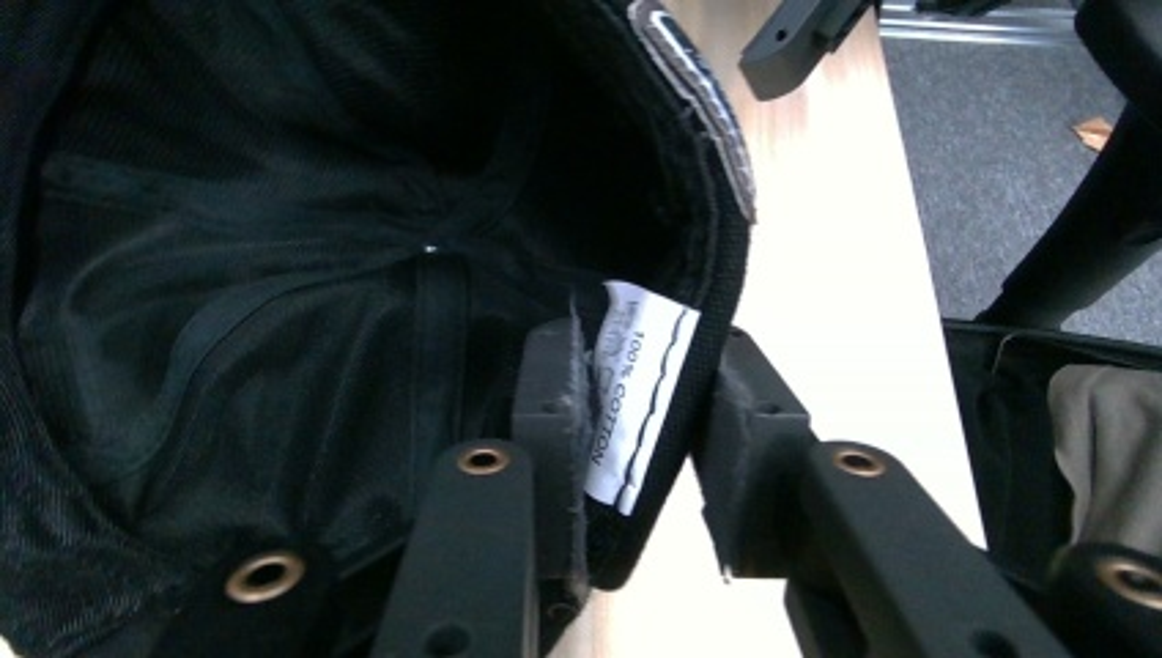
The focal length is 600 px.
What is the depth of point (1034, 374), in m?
0.362
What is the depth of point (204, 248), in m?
0.173
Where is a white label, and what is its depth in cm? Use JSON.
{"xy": [634, 390], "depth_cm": 9.0}
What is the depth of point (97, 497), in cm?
14.1
